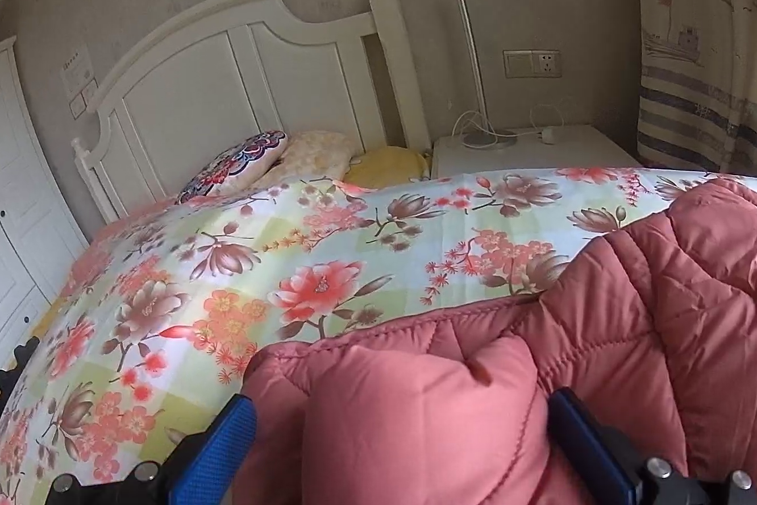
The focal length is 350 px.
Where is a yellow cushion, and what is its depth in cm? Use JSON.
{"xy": [387, 166], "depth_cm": 86.1}
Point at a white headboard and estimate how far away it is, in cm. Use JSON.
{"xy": [236, 66], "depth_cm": 82.7}
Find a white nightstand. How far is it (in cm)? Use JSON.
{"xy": [579, 146], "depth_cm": 76.4}
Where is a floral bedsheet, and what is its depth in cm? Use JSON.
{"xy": [179, 292], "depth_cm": 27.3}
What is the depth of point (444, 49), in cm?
80.4
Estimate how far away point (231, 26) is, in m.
0.732
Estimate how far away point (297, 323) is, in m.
0.268
